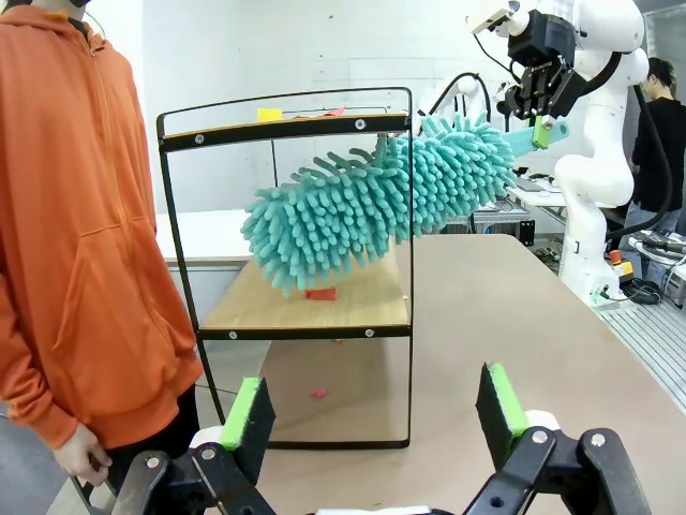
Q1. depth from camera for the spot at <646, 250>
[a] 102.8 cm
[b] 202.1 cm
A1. [a]

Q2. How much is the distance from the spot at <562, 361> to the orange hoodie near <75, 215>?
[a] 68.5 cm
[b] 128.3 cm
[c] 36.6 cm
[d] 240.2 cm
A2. [a]

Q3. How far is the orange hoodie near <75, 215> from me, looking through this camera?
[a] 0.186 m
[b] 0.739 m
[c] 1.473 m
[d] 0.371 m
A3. [d]

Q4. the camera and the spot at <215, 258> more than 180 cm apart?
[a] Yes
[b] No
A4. [b]

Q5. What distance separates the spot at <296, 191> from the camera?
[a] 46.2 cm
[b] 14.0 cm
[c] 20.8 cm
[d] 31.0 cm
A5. [d]

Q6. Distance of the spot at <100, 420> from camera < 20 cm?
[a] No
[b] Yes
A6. [a]

